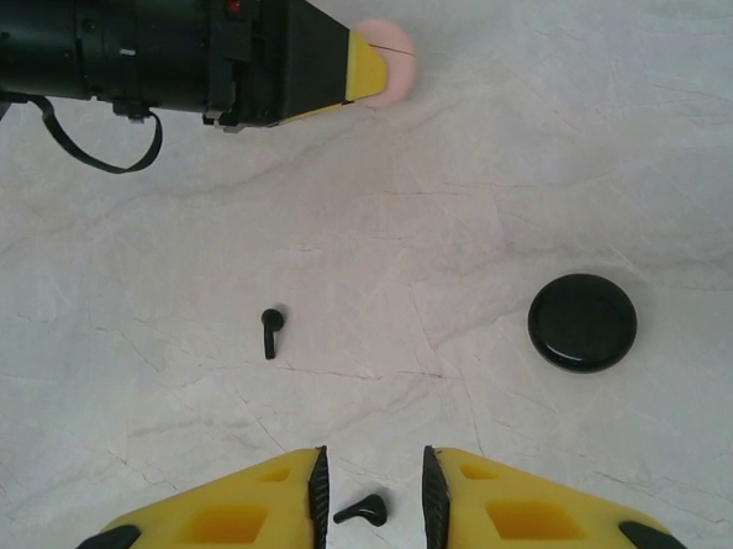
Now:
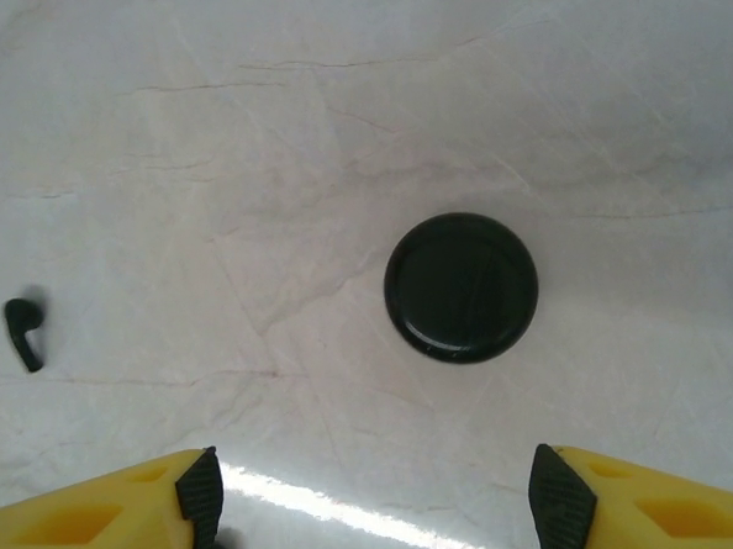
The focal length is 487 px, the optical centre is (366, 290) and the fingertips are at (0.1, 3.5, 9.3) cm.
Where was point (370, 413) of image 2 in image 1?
[507, 410]
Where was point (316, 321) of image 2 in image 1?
[474, 342]
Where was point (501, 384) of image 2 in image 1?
[607, 396]
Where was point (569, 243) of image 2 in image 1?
[661, 303]
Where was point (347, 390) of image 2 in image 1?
[491, 392]
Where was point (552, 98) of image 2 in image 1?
[650, 213]
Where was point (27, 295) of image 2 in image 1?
[277, 308]
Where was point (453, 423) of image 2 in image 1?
[569, 423]
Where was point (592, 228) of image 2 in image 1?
[678, 294]
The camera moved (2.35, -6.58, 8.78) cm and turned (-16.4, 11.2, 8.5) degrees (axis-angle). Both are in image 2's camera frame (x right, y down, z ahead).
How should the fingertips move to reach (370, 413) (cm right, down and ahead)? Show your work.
In image 1: (507, 410)
Lens distortion: small
With the camera's turn undone = (507, 410) rotated by (16.4, -11.2, -8.5) degrees = (411, 253)
Disparity in y = 253 - 413 = -160 px
Pixels from centre = 253 - 290 = -37 px
Depth = (focal length · move down - pixels from centre · move ahead) / disparity = (487 · (-6.58) - (-37) · 8.78) / (-160) = (-3204.46 - (-324.86)) / (-160) = -2879.6 / (-160) = 18.0 cm
Right of the camera = (x - centre x) · depth / focal length = (370 - 366) · 18.0 / 487 = 0.1 cm
Down from the camera = (y - centre y) · depth / focal length = (413 - 290) · 18.0 / 487 = 4.5 cm
Offset = (right, down, depth) - fingertips = (0.1, 4.5, 18.0) - (0.1, 3.5, 9.3) = (0.0, 1.0, 8.7) cm
If I closed now, would that point be between the fingertips? no
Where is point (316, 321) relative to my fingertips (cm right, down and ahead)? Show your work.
In image 1: (474, 342)
Lens distortion: small
With the camera's turn undone = (474, 342) rotated by (16.4, -11.2, -8.5) degrees = (374, 193)
Disparity in y = 193 - 321 = -128 px
Pixels from centre = 193 - 290 = -97 px
Depth = (focal length · move down - pixels from centre · move ahead) / disparity = (487 · (-6.58) - (-97) · 8.78) / (-128) = (-3204.46 - (-851.66)) / (-128) = -2352.8 / (-128) = 18.4 cm
Right of the camera = (x - centre x) · depth / focal length = (316 - 366) · 18.4 / 487 = -1.9 cm
Down from the camera = (y - centre y) · depth / focal length = (321 - 290) · 18.4 / 487 = 1.2 cm
Offset = (right, down, depth) - fingertips = (-1.9, 1.2, 18.4) - (0.1, 3.5, 9.3) = (-2.0, -2.3, 9.1) cm
If I closed now, would that point be between the fingertips? no
